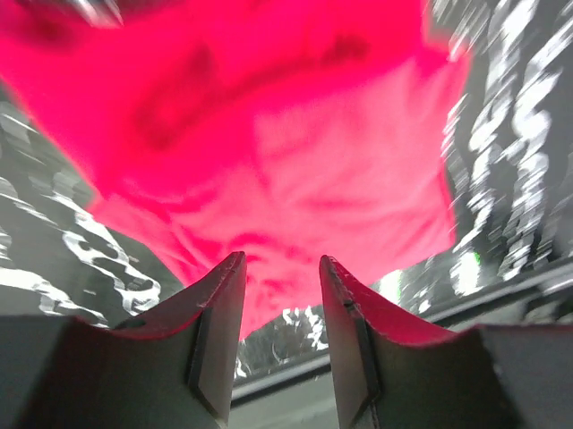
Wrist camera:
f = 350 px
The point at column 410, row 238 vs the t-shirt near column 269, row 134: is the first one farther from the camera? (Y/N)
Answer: Y
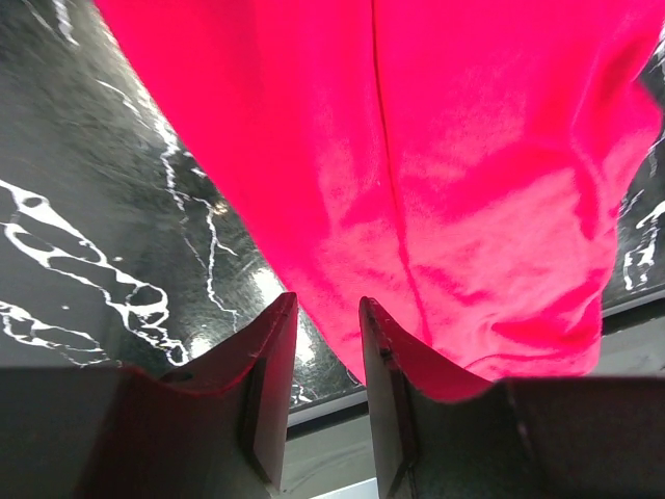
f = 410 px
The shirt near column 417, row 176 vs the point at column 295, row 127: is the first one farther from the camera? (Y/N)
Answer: Y
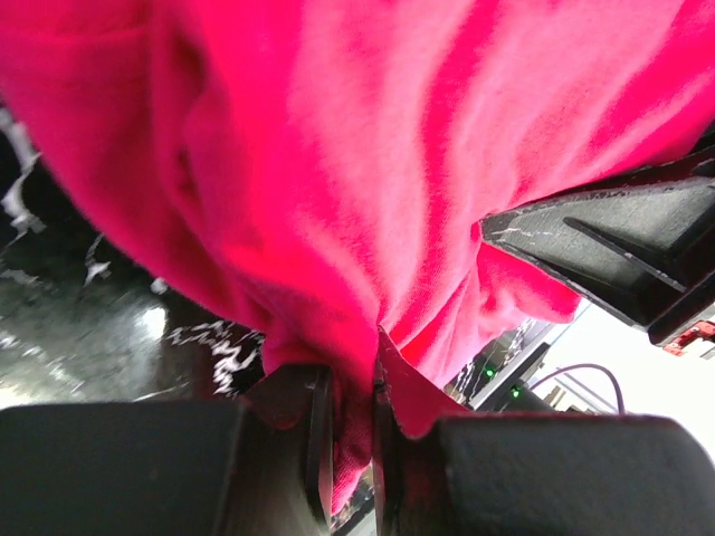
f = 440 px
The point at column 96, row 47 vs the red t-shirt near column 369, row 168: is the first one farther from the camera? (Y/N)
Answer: N
